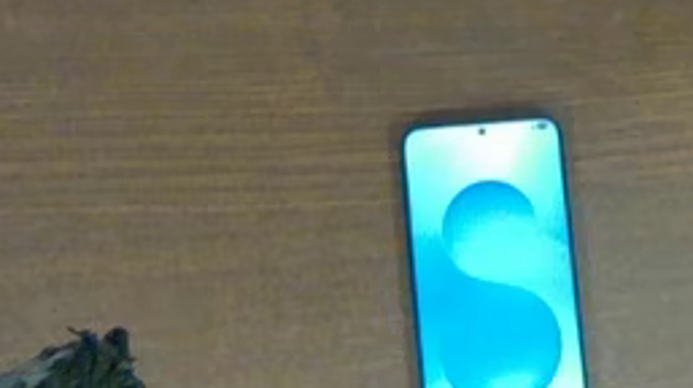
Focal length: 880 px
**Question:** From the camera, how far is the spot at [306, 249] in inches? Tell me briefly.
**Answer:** Approximately 16.3 inches.

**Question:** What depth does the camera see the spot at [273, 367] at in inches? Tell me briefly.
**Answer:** About 16.2 inches.

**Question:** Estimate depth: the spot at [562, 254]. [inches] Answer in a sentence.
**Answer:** The spot at [562, 254] sits about 15.8 inches away.

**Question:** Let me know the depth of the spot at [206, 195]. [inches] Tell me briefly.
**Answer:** Approximately 16.3 inches.

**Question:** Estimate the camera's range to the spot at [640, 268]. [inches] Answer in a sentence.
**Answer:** Its depth is about 16.2 inches.

